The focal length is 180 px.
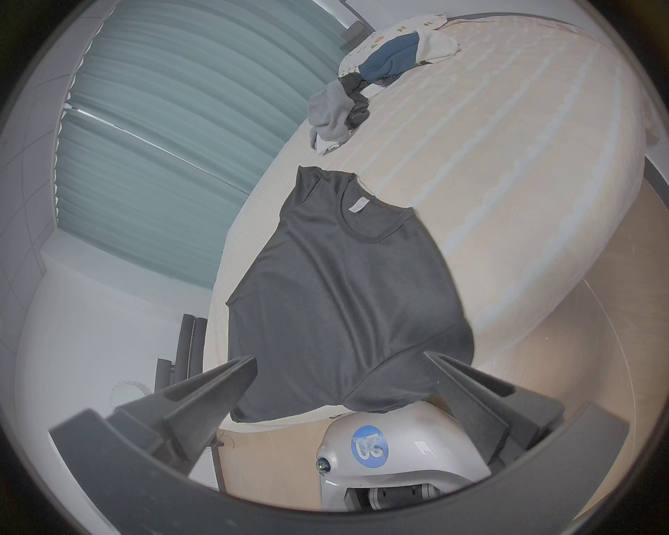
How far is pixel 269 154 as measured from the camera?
4.510 feet

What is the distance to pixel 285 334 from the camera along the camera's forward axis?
310 mm

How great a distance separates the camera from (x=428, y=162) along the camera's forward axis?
0.214 metres

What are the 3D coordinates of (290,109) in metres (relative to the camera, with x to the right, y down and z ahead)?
(-0.350, -1.282, 1.151)

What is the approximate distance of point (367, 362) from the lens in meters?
0.182

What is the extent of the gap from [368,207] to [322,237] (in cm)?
10.1

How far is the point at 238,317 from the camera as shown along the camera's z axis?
0.513 m

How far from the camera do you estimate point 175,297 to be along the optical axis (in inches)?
75.68

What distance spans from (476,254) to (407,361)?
0.400 ft

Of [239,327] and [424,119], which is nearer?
[424,119]

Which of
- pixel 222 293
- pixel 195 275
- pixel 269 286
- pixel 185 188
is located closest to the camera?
pixel 269 286

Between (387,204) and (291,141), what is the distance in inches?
41.95

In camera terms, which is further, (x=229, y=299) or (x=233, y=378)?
(x=229, y=299)

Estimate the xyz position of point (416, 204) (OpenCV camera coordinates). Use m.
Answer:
(0.106, -0.080, 0.210)

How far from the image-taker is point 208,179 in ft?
4.441

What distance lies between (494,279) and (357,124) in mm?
488

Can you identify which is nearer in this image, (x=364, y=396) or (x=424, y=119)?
(x=364, y=396)

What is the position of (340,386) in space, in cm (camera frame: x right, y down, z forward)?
(0.8, 14.8, 20.0)

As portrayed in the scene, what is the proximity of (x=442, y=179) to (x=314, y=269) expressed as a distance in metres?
0.236

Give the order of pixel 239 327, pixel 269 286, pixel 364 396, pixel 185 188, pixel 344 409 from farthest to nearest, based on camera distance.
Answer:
pixel 185 188 → pixel 239 327 → pixel 269 286 → pixel 344 409 → pixel 364 396

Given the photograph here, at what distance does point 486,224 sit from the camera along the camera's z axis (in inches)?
5.53

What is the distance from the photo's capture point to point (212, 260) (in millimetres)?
2043

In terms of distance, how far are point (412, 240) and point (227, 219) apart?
2013mm
